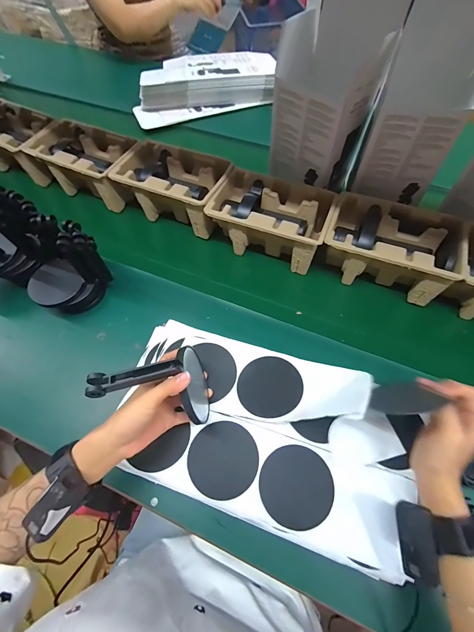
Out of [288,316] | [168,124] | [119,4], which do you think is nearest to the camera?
[288,316]

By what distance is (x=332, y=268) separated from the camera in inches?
24.21

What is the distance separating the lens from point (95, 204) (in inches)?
30.32

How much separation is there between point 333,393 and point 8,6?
9.379ft

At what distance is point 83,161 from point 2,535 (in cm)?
65.3

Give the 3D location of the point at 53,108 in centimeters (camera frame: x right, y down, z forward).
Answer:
(-73.6, -83.4, 119.7)

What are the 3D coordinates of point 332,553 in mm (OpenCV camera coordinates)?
(115, 286, 360)

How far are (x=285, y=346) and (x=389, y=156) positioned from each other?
417 mm

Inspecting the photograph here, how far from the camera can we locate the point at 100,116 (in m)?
1.017

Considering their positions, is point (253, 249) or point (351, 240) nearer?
point (351, 240)

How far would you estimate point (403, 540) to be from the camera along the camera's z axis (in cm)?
31.3

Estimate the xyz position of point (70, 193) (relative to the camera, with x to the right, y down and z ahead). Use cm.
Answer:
(-41.3, -30.5, 74.1)

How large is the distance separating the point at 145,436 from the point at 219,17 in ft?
5.506

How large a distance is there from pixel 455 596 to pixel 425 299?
41.5 centimetres

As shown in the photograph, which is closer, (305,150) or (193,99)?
(305,150)

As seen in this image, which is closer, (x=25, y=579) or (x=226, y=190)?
(x=25, y=579)

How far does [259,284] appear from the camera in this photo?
2.064ft

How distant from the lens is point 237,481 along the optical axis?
39.3 cm

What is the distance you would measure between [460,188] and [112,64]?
4.391 ft

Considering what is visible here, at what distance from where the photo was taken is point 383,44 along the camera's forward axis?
0.488m

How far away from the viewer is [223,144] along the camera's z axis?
0.999 meters

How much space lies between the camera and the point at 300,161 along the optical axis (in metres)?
0.652

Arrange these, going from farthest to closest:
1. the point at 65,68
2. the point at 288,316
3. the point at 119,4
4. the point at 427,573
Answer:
the point at 65,68
the point at 119,4
the point at 288,316
the point at 427,573
